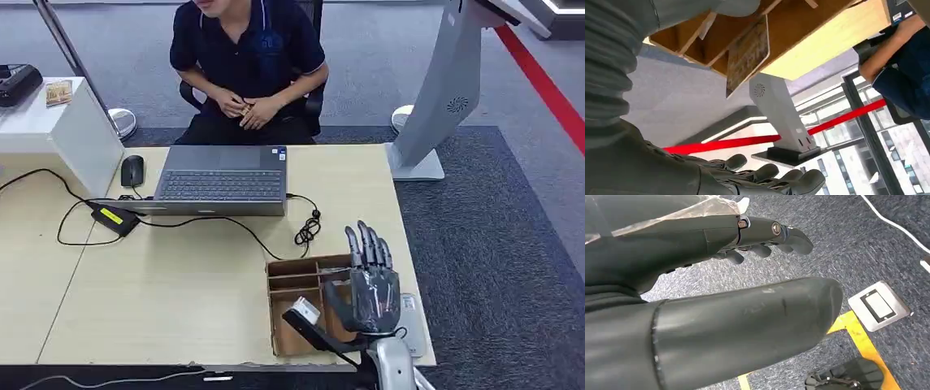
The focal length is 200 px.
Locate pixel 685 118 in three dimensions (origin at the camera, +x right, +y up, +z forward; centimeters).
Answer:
(-118.0, -35.2, 340.8)

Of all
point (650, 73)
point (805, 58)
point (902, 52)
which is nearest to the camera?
point (805, 58)

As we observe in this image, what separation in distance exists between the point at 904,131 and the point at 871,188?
1029 millimetres

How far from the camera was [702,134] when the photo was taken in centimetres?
392.1

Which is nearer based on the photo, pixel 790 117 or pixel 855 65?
pixel 790 117

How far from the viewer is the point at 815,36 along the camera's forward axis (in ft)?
1.437

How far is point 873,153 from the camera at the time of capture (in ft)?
9.495

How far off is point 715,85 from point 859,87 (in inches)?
89.18

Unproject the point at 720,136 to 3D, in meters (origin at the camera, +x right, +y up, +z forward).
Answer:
(-0.622, -0.673, 3.510)

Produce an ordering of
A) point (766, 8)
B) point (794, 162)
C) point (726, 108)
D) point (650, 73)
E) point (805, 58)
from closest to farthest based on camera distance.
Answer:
1. point (766, 8)
2. point (805, 58)
3. point (794, 162)
4. point (650, 73)
5. point (726, 108)

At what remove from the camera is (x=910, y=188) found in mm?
2757

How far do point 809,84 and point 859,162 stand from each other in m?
1.501

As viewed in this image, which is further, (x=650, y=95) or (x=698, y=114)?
(x=698, y=114)

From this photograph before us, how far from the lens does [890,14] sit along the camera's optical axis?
41.4cm

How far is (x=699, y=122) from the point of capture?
366.9cm

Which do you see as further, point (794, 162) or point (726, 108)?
point (726, 108)

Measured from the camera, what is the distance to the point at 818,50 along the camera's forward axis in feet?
1.647

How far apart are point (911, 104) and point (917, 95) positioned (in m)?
0.040

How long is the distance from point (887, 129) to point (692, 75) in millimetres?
2890

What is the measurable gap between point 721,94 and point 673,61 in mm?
1112

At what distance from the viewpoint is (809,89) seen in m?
3.332

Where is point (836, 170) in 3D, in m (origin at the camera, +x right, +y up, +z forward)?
(1.340, -1.233, 3.318)

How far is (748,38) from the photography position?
0.155 meters
